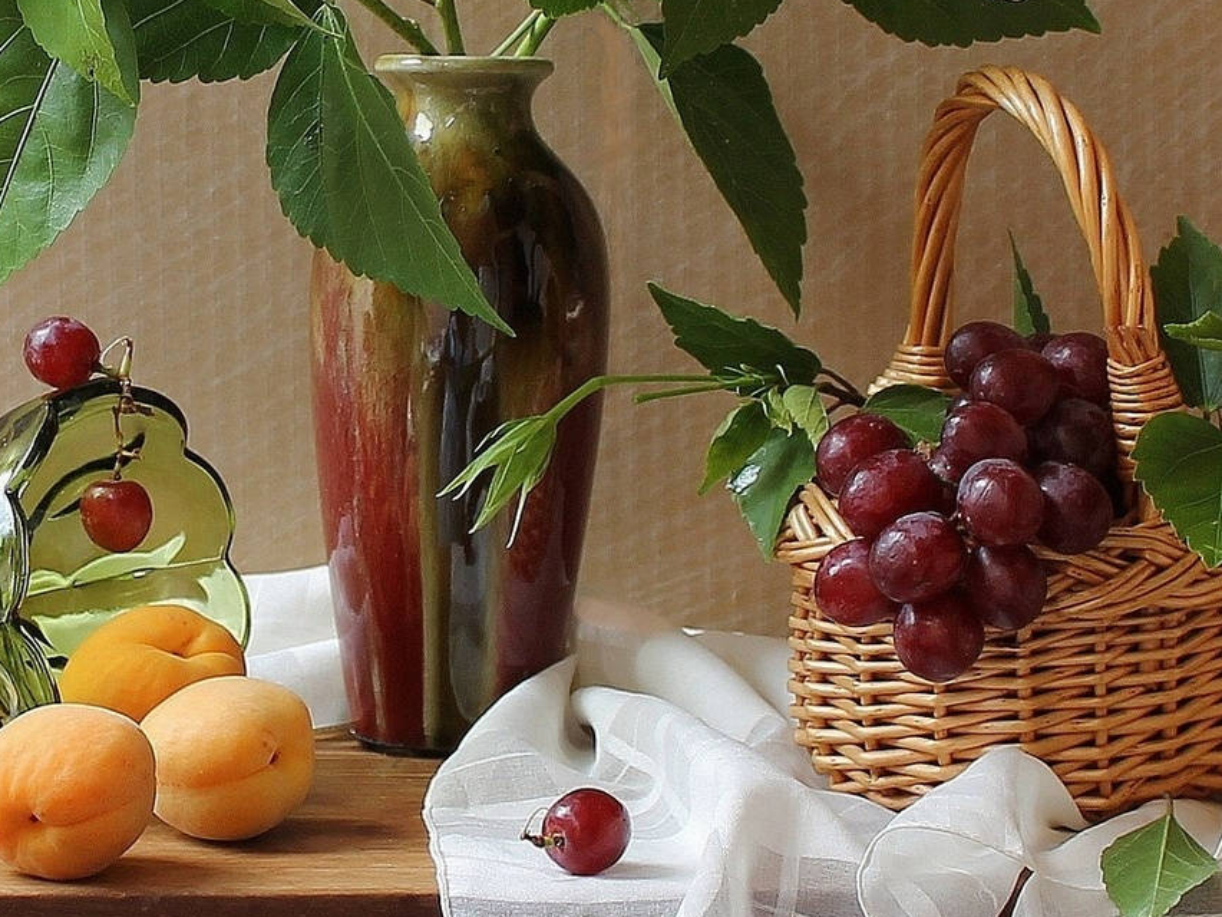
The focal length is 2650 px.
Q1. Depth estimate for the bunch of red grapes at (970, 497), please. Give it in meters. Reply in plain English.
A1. From the viewpoint of this photo, the bunch of red grapes at (970, 497) is 0.735 m away.

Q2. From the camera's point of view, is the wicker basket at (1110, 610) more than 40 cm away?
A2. Yes

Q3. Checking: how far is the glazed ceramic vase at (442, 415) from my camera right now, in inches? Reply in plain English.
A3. The camera is separated from the glazed ceramic vase at (442, 415) by 32.7 in.

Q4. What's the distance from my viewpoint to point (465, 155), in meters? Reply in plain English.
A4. Seen from the camera, point (465, 155) lies at a depth of 0.834 m.

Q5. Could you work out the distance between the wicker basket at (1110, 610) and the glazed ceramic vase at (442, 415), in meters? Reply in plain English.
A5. As the crow flies, the wicker basket at (1110, 610) to the glazed ceramic vase at (442, 415) is 0.212 m.

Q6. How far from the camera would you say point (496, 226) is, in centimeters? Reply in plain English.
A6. The camera is separated from point (496, 226) by 82.9 cm.

